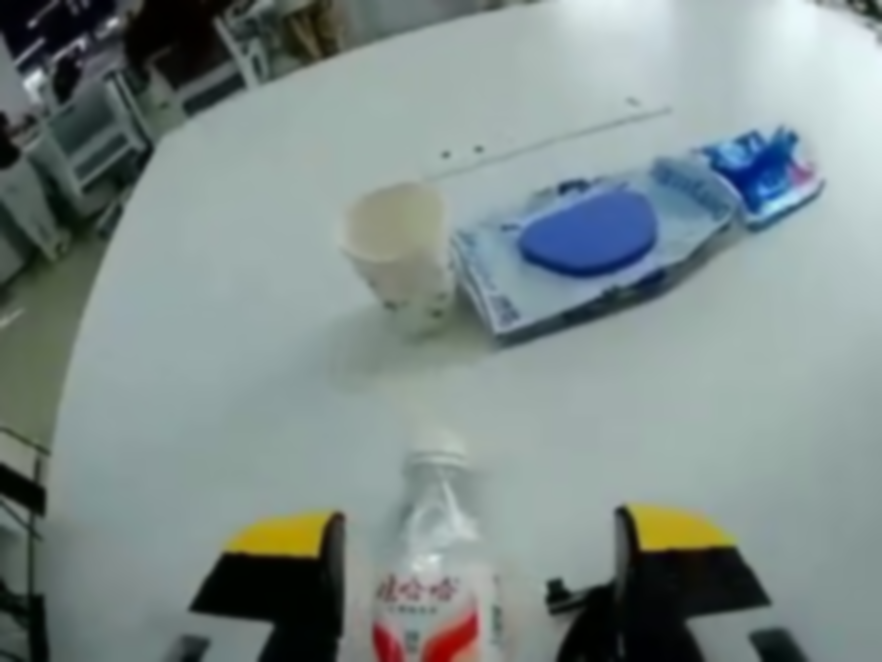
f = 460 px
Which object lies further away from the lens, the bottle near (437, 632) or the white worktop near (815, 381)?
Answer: white worktop
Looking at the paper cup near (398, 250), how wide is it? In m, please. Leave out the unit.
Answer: 0.057
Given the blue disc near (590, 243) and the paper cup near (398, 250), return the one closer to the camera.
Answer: paper cup
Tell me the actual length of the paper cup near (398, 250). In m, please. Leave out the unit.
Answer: 0.089
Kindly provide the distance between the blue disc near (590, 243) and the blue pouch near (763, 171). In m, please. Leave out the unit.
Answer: 0.191
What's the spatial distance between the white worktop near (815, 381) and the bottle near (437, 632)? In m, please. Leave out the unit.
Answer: 0.253
